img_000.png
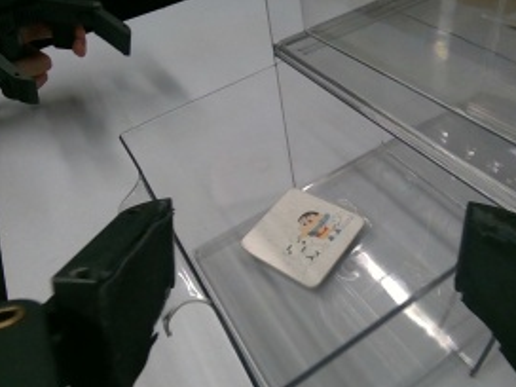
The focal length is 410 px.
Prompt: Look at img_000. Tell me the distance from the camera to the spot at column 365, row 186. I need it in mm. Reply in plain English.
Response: The spot at column 365, row 186 lies at roughly 285 millimeters from the camera.

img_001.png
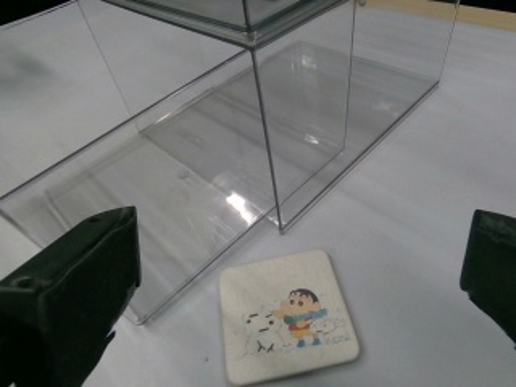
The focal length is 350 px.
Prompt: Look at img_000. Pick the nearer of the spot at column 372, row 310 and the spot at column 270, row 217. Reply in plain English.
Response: The spot at column 372, row 310 and the spot at column 270, row 217 differ in depth, and the closer of them is the spot at column 372, row 310.

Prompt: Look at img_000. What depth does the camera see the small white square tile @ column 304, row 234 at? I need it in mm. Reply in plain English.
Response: Looking through the camera, the small white square tile @ column 304, row 234 is about 256 millimeters away.

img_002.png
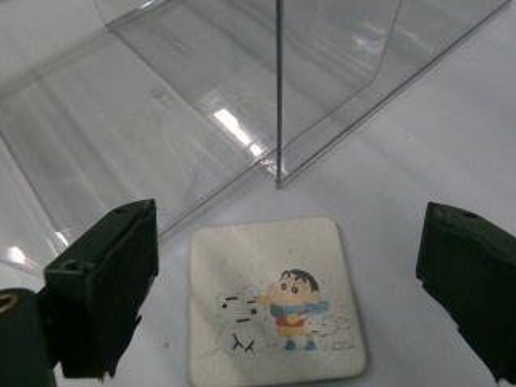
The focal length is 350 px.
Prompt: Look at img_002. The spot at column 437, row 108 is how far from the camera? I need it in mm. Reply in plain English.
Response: Measured from the camera, the spot at column 437, row 108 is 171 millimeters away.

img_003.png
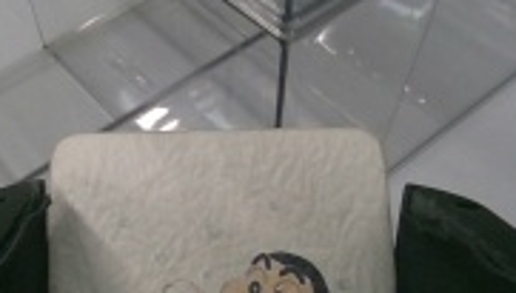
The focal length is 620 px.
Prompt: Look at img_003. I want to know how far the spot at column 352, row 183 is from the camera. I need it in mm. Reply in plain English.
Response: The spot at column 352, row 183 lies at roughly 104 millimeters from the camera.

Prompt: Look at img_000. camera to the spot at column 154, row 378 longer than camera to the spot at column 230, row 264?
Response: no

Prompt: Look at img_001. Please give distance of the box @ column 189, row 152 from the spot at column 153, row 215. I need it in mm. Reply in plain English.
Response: Measured in 3D, the distance from the box @ column 189, row 152 to the spot at column 153, row 215 is 59 millimeters.

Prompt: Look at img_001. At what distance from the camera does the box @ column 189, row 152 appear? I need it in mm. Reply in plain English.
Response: The distance between the lens and the box @ column 189, row 152 is 259 millimeters.

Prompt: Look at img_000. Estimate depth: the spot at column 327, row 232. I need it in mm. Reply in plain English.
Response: The depth at the spot at column 327, row 232 is 251 millimeters.

